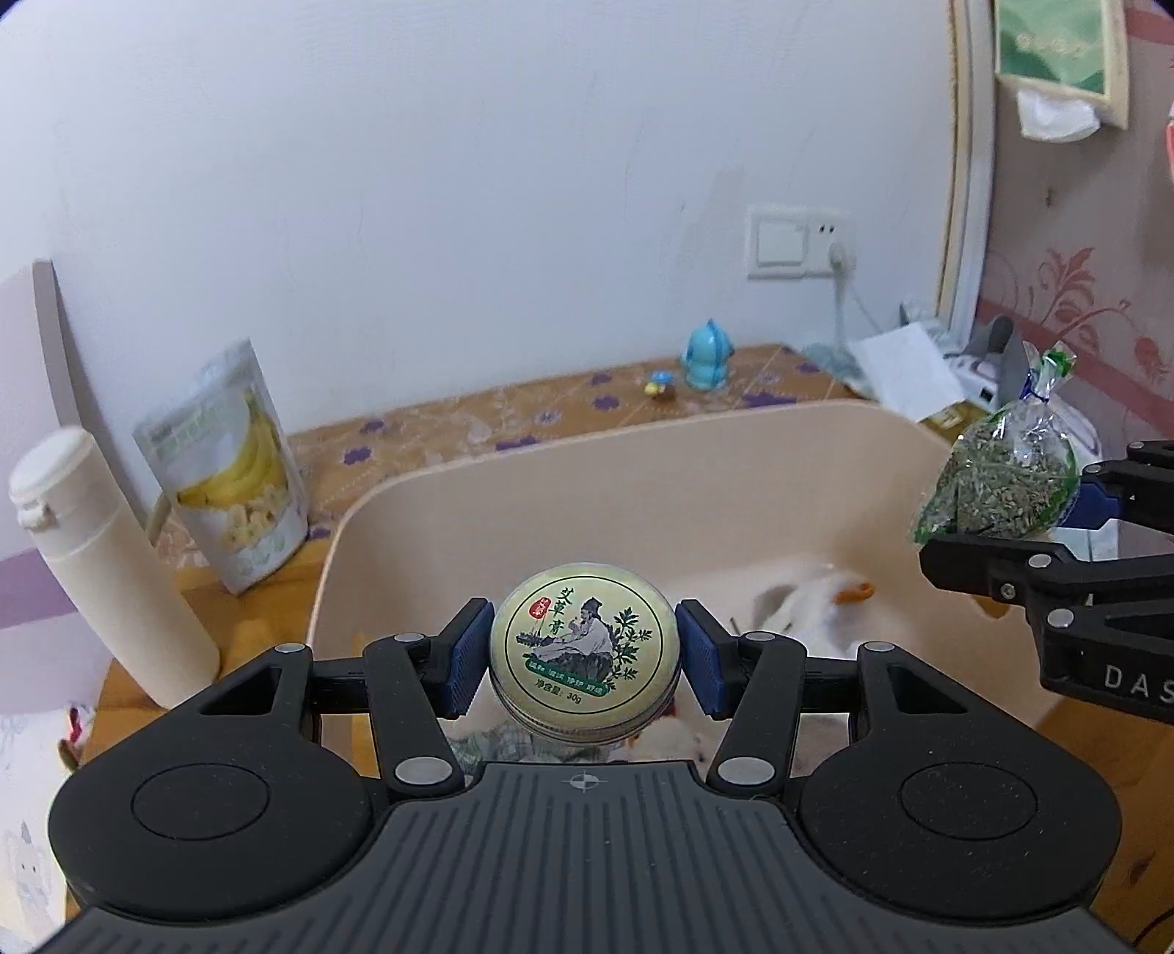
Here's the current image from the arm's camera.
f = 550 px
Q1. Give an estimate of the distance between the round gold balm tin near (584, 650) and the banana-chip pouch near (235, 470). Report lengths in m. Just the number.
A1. 0.325

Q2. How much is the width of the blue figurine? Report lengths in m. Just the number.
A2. 0.046

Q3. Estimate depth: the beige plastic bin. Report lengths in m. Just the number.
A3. 0.279

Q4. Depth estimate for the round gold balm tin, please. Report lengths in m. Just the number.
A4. 0.127

